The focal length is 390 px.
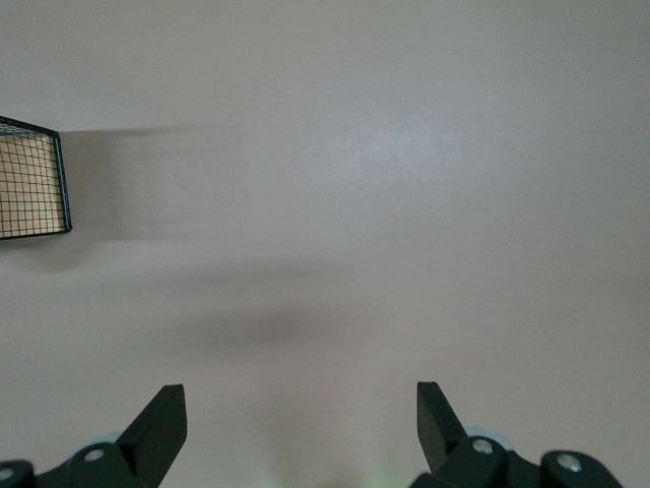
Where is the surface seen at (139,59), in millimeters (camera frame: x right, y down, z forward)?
(-287, -284, 594)

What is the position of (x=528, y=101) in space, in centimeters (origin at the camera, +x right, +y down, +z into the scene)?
(30.5, -21.9, 59.1)

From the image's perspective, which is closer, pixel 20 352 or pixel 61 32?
pixel 61 32

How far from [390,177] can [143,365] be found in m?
0.510

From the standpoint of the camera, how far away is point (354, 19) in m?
0.582

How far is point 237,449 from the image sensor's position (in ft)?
2.197

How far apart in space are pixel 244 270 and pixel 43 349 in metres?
0.370

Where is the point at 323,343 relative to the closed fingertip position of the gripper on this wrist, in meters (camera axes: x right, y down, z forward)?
(0.004, 0.100, 0.479)

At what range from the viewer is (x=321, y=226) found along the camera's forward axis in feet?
2.034

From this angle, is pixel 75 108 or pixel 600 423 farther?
pixel 600 423

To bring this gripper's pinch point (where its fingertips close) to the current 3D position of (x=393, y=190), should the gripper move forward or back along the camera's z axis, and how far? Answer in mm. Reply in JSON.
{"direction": "forward", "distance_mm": 448}

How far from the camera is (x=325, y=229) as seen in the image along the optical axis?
2.036ft

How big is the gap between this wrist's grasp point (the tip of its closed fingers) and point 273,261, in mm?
472

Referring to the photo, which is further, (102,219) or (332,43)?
(102,219)

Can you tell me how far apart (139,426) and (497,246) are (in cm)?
59.9

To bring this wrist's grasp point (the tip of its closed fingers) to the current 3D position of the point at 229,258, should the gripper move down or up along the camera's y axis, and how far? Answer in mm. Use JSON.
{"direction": "up", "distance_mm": 39}

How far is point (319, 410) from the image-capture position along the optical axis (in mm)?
658

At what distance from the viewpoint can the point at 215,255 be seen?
24.76 inches

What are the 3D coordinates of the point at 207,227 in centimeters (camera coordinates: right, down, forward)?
(-19.0, -2.9, 62.4)

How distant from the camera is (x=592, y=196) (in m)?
0.606

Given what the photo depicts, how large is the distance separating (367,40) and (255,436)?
66.4cm

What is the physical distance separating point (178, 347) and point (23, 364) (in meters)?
0.267

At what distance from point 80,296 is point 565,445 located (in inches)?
33.32

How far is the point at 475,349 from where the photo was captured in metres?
0.640

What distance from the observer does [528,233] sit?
615mm
